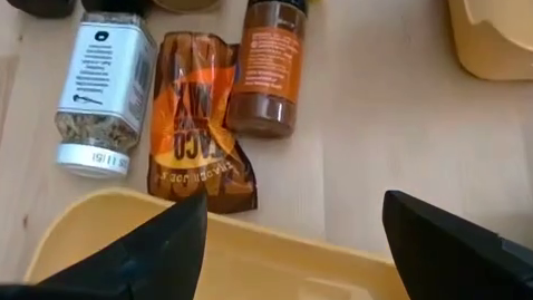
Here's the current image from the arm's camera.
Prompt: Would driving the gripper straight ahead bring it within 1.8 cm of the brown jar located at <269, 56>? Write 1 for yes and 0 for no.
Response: 0

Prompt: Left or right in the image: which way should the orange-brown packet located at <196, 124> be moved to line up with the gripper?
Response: right

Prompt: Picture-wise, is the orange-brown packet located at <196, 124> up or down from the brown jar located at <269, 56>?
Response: down

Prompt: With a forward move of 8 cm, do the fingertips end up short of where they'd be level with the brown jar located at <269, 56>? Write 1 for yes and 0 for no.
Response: 1

